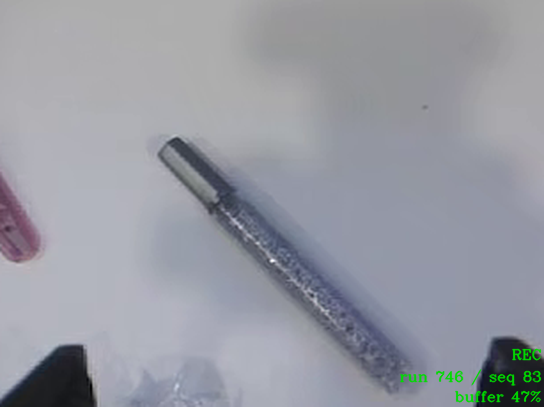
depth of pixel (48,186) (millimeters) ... 350
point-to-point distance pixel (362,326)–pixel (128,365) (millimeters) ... 90
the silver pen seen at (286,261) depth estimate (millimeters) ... 324
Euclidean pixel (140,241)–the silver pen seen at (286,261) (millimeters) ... 60
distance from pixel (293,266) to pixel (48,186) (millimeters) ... 105
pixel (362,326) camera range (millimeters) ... 317
